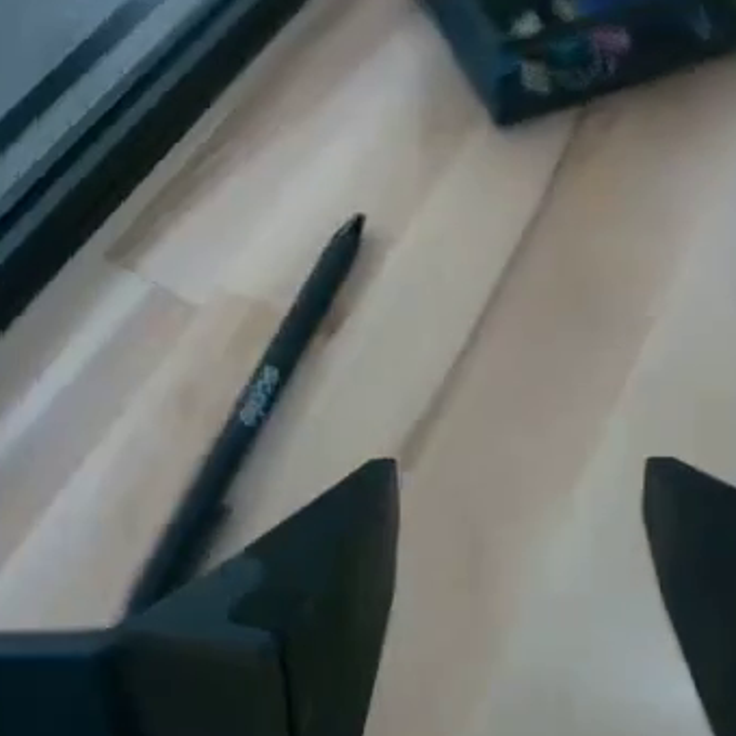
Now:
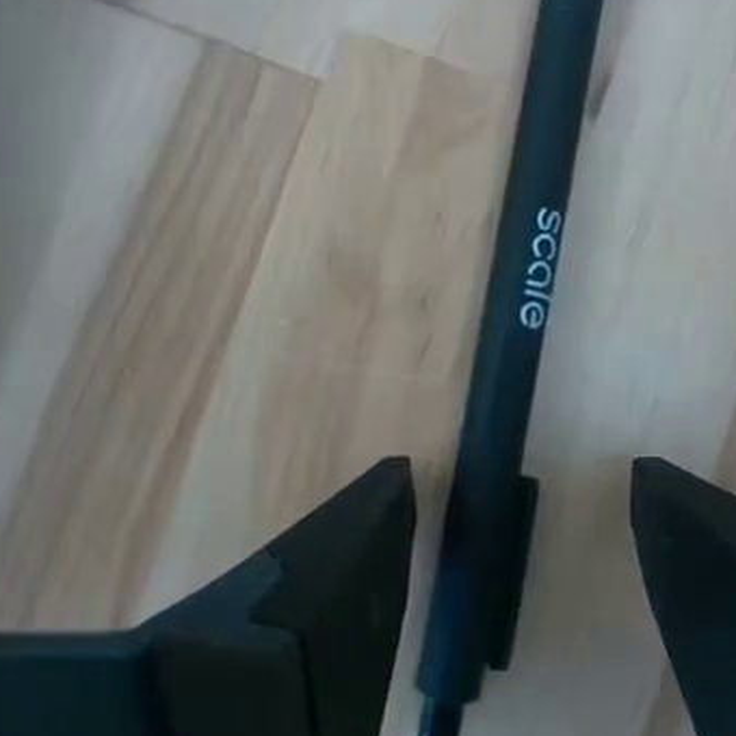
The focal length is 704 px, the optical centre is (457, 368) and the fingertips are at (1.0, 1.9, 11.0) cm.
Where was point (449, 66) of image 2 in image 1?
[264, 302]
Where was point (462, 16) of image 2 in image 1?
[279, 282]
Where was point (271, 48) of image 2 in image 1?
[183, 292]
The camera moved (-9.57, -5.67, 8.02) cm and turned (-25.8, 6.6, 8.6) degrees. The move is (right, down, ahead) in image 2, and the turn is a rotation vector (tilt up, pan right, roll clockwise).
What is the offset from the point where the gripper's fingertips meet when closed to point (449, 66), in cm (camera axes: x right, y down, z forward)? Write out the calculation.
In image 1: (264, 302)
Lens distortion: small
Corrected for the turn = (264, 302) rotated by (25.8, -6.6, -8.6) degrees = (98, -22)
Parallax in x = 98 - 449 = -351 px
Pixels from centre = 98 - 457 = -359 px
Depth = (focal length × move right - pixels from centre × move ahead) / parallax = (704 × (-9.57) - (-359) × 8.02) / (-351) = (-6737.28 - (-2879.18)) / (-351) = -3858.1 / (-351) = 11.0 cm
Right of the camera = (x - centre x) × depth / focal length = (449 - 457) × 11.0 / 704 = -0.1 cm
Down from the camera = (y - centre y) × depth / focal length = (66 - 368) × 11.0 / 704 = -4.7 cm
From the fingertips = (right, down, depth) - fingertips = (-0.1, -4.7, 11.0) - (1.0, 1.9, 11.0) = (-1.1, -6.6, 0.0) cm
Between the fingers? no
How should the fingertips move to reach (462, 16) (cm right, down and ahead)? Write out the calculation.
In image 1: (279, 282)
Lens distortion: small
Corrected for the turn = (279, 282) rotated by (25.8, -6.6, -8.6) degrees = (108, -52)
Parallax in x = 108 - 462 = -354 px
Pixels from centre = 108 - 457 = -349 px
Depth = (focal length × move right - pixels from centre × move ahead) / parallax = (704 × (-9.57) - (-349) × 8.02) / (-354) = (-6737.28 - (-2798.98)) / (-354) = -3938.3 / (-354) = 11.1 cm
Right of the camera = (x - centre x) × depth / focal length = (462 - 457) × 11.1 / 704 = 0.1 cm
Down from the camera = (y - centre y) × depth / focal length = (16 - 368) × 11.1 / 704 = -5.5 cm
From the fingertips = (right, down, depth) - fingertips = (0.1, -5.5, 11.1) - (1.0, 1.9, 11.0) = (-0.9, -7.4, 0.1) cm
Between the fingers? no
